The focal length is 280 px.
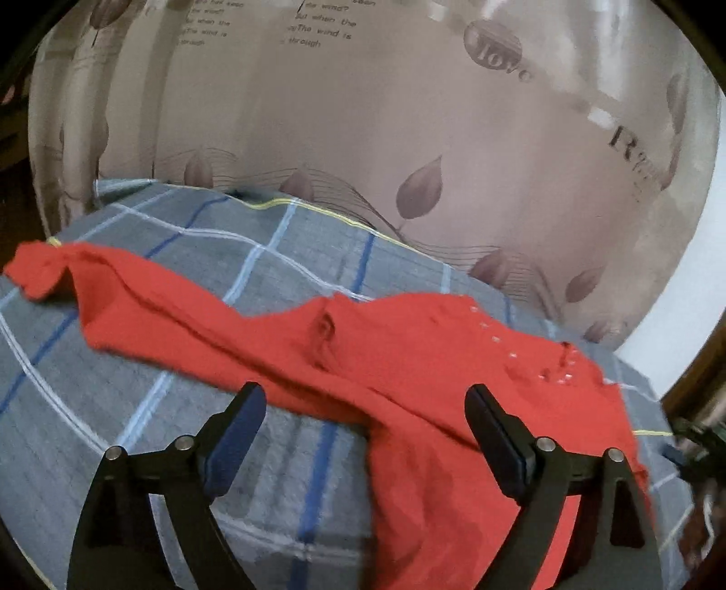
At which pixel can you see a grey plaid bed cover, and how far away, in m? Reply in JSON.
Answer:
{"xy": [159, 408], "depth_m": 0.115}

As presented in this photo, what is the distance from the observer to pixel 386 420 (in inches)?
5.68

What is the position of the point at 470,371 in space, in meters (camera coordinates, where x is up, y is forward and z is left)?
(-0.057, 0.226, -0.092)

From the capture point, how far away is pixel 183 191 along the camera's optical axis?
12.26 inches

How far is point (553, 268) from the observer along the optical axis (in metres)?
0.336

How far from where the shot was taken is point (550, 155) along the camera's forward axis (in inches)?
9.90

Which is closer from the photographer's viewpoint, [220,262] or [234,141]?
[220,262]

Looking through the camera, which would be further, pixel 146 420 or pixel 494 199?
pixel 494 199

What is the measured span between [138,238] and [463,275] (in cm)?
39.5

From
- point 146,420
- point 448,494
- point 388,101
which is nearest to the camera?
point 146,420

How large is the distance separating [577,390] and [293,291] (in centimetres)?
34.8

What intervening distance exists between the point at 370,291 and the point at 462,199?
17.5 centimetres

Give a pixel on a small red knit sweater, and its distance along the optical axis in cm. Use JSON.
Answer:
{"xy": [408, 363], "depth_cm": 20.4}

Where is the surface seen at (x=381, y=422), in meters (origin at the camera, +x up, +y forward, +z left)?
(-0.064, 0.144, -0.010)

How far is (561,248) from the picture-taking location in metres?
0.315

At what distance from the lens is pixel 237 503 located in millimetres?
97

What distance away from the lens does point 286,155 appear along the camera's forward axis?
0.308m

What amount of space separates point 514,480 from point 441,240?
337 mm

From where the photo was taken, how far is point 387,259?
323mm

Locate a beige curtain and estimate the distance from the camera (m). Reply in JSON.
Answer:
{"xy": [363, 136], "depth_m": 0.288}
